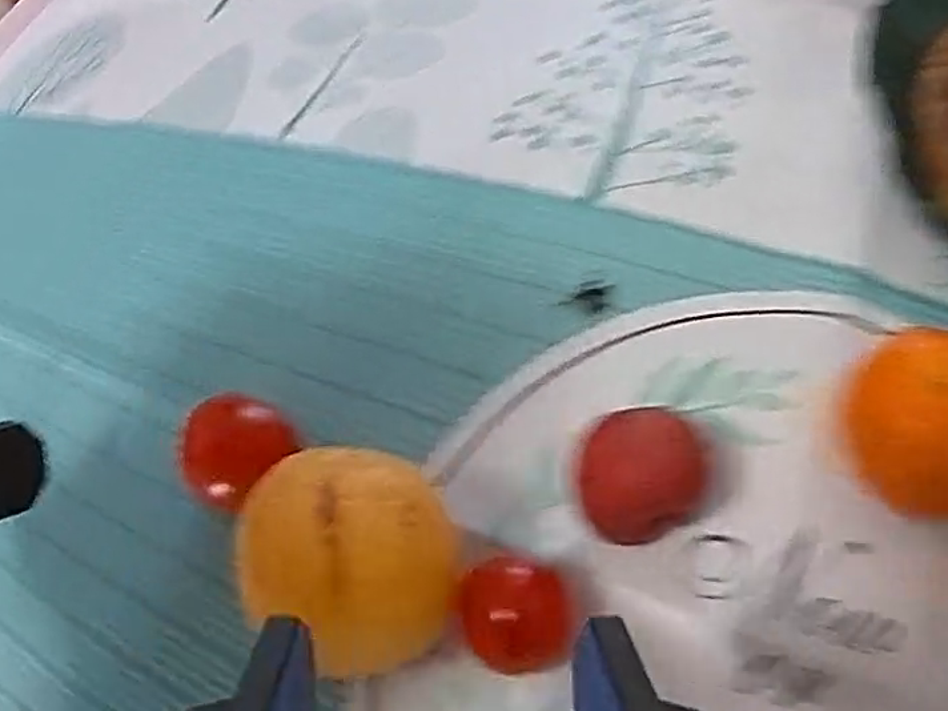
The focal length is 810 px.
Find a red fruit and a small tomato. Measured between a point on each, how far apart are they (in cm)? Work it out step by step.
Red fruit: pixel (643, 473), depth ≈ 17.5 cm
Small tomato: pixel (514, 613), depth ≈ 17.4 cm
Difference in the image plane ≈ 4.2 cm
Depth difference = 17.5 - 17.4 = 0.1 cm
Total distance = √(difference in the image plane² + depth difference²) = √(4.2² + 0.1²) = 4.2 cm
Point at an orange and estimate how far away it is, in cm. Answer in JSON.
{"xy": [927, 420], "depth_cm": 15.7}
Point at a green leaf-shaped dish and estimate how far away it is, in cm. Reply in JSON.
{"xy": [907, 17], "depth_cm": 22.0}
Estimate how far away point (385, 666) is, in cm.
17.2
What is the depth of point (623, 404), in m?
0.213
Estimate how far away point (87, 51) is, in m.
0.386
